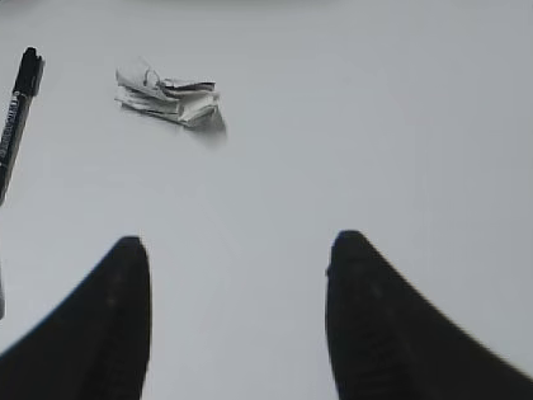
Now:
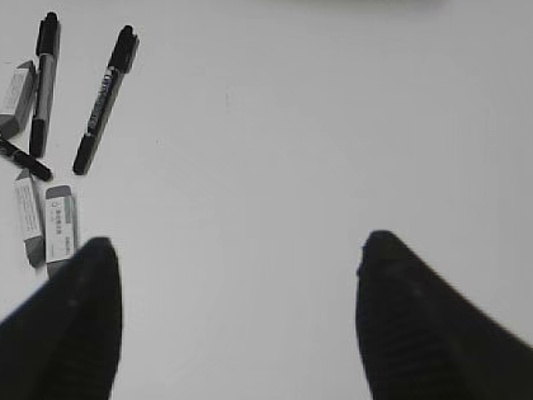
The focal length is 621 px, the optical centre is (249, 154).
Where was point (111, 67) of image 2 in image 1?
[16, 93]
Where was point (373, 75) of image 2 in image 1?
[283, 68]
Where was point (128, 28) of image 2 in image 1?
[31, 50]
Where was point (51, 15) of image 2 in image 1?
out of view
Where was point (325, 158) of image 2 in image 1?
[243, 155]
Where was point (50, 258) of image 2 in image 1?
out of view
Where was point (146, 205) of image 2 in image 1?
[67, 227]
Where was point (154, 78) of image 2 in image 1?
[63, 97]
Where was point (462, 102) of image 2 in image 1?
[370, 83]
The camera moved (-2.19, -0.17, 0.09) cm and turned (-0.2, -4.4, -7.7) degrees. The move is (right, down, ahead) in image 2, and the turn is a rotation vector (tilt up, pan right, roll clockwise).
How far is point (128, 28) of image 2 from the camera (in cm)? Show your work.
Match in image 1: (31, 50)
Lens distortion: small
Corrected for the turn = (31, 50) rotated by (0.2, 4.4, 7.7) degrees = (99, 26)
Shift in x = 99 - 128 = -29 px
Pixels from centre = 99 - 249 = -150 px
Depth = (focal length * move right - pixels from centre * move ahead) / shift = (621 * (-2.19) - (-150) * 0.09) / (-29) = (-1359.99 - (-13.5)) / (-29) = -1346.49 / (-29) = 46.4 cm
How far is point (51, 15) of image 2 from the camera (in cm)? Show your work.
Match in image 1: out of view, so can't triangulate
Depth ≈ 46.5 cm
